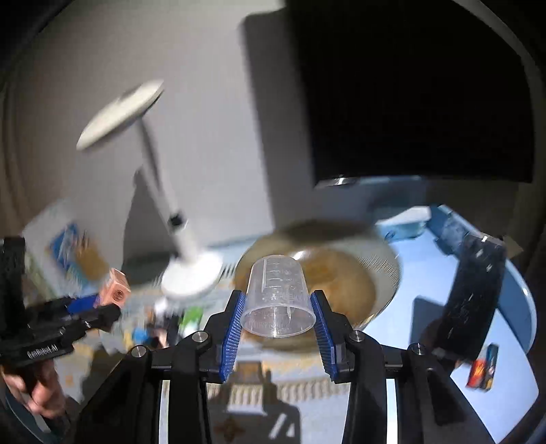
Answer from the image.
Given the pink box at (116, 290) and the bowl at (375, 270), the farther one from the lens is the bowl.
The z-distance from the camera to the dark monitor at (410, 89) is 9.5 inches.
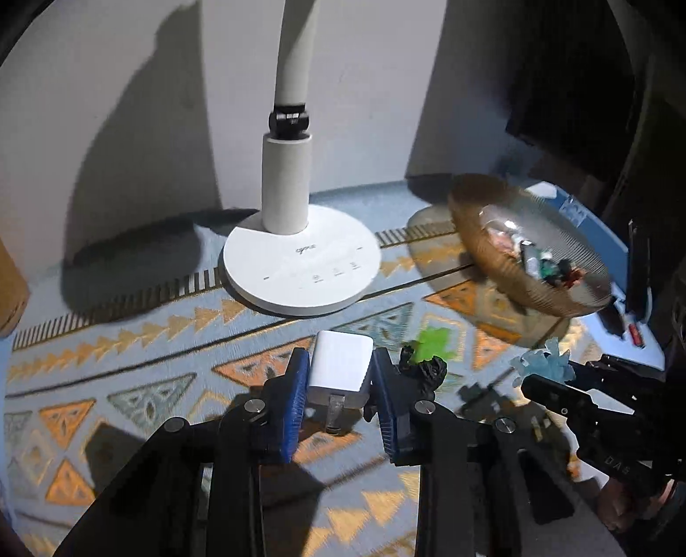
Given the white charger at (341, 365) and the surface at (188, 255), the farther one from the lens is the surface at (188, 255).
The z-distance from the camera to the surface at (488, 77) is 11.9 inches.
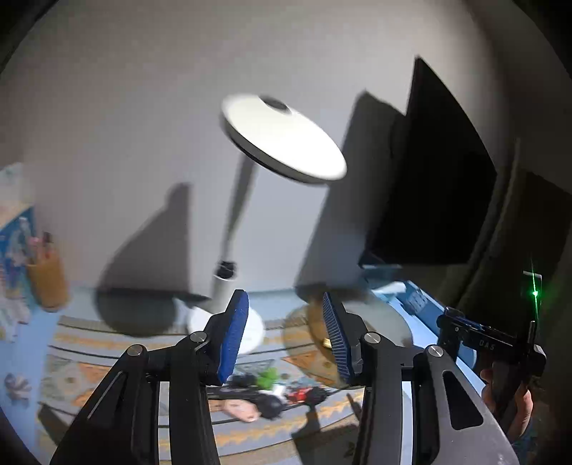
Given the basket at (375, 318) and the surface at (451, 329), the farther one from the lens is the basket at (375, 318).
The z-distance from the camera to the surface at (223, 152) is 14.3 inches.
